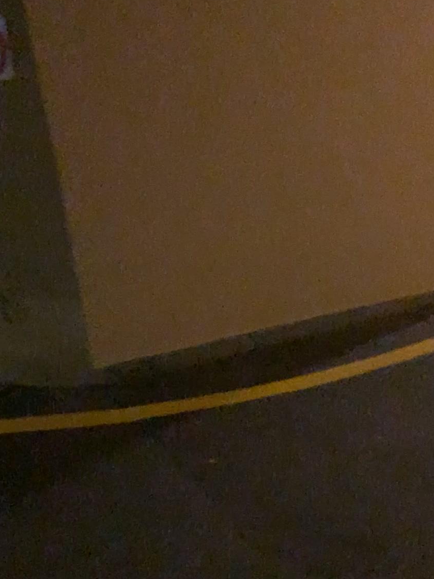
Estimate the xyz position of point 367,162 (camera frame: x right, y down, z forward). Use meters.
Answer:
(0.87, -0.74, 4.70)

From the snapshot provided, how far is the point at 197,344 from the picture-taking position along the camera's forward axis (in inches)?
177

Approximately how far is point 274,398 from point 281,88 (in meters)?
1.71

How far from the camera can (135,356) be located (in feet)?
14.4

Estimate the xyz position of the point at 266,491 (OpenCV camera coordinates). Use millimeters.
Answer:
(182, 741, 3008)

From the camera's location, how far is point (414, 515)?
270 cm

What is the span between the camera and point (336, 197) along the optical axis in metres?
4.67

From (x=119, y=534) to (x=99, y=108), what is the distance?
6.98 ft

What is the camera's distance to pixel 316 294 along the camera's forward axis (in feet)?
15.5

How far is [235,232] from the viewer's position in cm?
448

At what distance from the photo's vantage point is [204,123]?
4.29 metres

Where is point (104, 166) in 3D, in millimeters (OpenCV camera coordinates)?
(-567, -619, 4135)

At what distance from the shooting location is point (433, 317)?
180 inches

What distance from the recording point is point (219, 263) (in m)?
4.48

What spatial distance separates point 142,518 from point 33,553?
0.38m
